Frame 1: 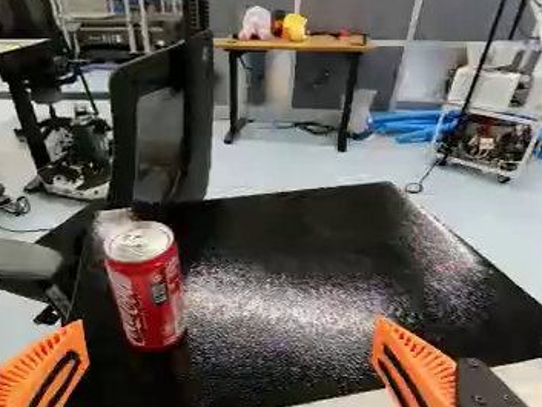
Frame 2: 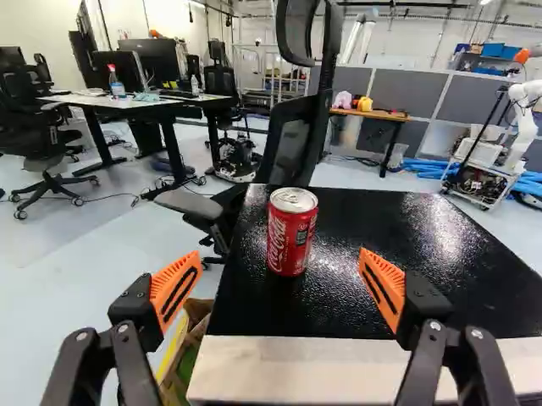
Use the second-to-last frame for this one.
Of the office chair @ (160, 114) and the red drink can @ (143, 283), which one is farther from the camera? The office chair
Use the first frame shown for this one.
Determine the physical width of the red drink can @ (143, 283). Roughly 5.3 centimeters
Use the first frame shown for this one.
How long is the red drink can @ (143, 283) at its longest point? Roughly 11.5 centimeters
